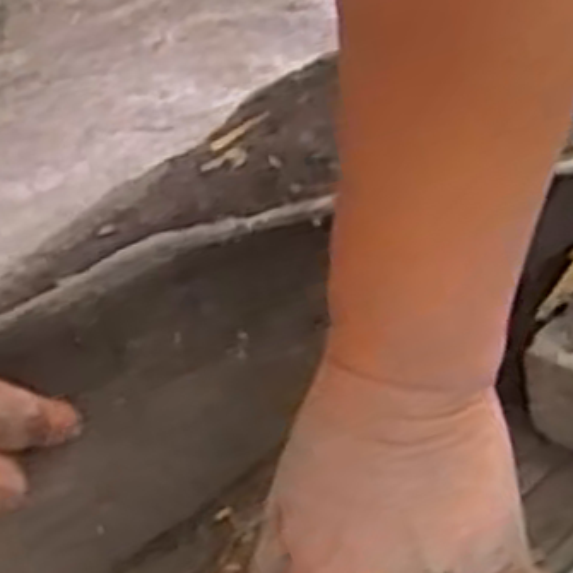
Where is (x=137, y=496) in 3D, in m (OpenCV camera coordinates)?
(-0.058, 0.082, 0.490)

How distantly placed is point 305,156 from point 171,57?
23.4 centimetres

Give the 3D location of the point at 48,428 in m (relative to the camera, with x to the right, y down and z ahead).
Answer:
(-0.083, 0.050, 0.444)

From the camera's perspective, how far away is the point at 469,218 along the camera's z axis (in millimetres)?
339

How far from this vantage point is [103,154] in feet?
2.239

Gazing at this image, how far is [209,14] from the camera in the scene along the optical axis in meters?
0.756

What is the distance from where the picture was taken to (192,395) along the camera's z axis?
1.648 ft

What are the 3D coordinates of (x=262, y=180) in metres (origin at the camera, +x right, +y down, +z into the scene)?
(-0.009, -0.042, 0.511)

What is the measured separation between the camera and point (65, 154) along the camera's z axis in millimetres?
684

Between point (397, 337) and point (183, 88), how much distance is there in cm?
38.8

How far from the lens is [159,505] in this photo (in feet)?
1.620

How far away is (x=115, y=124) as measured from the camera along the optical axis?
27.54 inches

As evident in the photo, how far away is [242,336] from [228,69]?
26.9 centimetres

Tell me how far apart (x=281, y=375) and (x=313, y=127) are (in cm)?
10.3

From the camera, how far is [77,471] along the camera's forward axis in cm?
47.3

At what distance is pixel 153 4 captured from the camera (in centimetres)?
77.0

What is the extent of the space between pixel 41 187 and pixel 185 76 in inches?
4.34

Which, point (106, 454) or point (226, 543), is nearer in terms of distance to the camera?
point (106, 454)

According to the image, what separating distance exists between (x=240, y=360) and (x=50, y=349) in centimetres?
7.9
